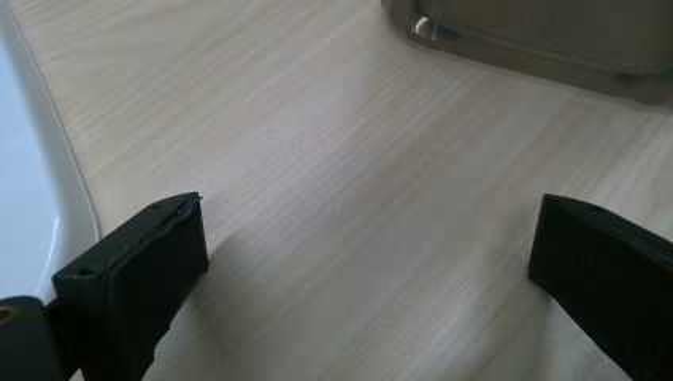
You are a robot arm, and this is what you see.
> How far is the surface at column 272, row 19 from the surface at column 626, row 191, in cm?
14.6
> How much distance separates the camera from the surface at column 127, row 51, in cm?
13.7
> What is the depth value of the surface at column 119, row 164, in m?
0.115
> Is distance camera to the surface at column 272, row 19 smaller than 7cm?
No.
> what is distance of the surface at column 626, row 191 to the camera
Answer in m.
0.112
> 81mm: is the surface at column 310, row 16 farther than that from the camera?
Yes.
